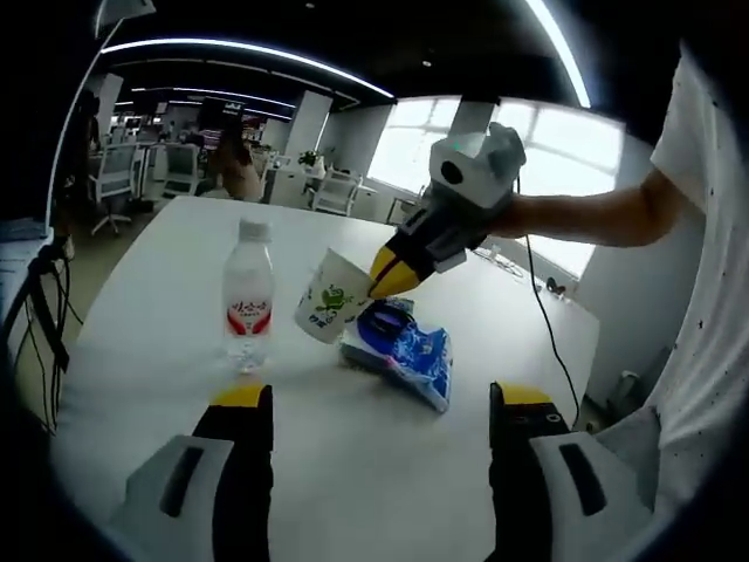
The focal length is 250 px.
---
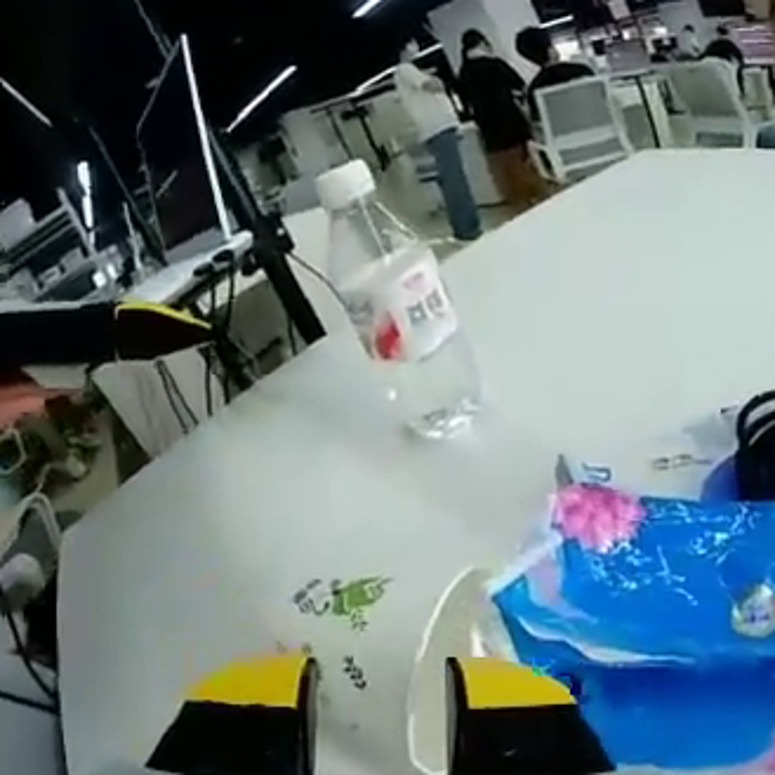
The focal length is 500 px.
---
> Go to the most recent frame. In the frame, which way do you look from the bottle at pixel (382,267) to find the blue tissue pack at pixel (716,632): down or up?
Down
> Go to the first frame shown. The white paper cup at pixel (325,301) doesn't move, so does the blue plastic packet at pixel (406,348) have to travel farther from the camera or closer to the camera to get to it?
Closer
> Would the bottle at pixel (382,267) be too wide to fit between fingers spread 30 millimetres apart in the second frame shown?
Yes
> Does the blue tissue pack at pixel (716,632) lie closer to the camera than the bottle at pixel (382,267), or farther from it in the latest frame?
Closer
